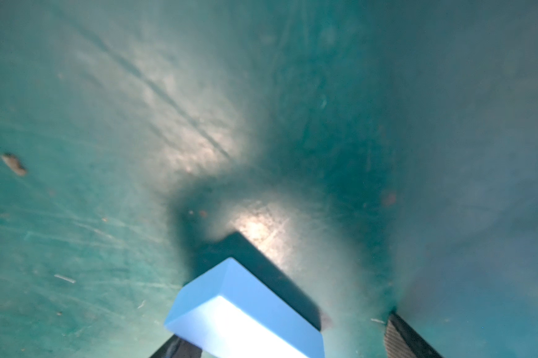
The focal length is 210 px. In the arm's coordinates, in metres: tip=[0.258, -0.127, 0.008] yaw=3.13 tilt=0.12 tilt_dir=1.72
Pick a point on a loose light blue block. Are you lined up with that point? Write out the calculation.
Loose light blue block: pixel (245, 317)
Going straight down, the gripper lands at: (295, 310)
Error right in the image ≈ -0.016 m
Error up in the image ≈ 0.026 m (measured in the arm's xy plane; from this camera angle, the point appears below the landing spot)
Image right, in the arm's axes = (cos(yaw), sin(yaw)) = (cos(3.13), sin(3.13)) = (-1.000, 0.012)
Image up, in the arm's axes = (-sin(yaw), cos(yaw)) = (-0.012, -1.000)
Move = error right × image right + error up × image up = -0.016 × (-1.000, 0.012) + 0.026 × (-0.012, -1.000) = (0.016, -0.026) m
Goal = tip + move = (0.258, -0.127) + (0.016, -0.026) = (0.274, -0.153) m
Distance to move = √(0.016² + (-0.026)²) = 0.031 m
Lined up (within 0.02 m)? 0.031 ≥ 0.02, so no
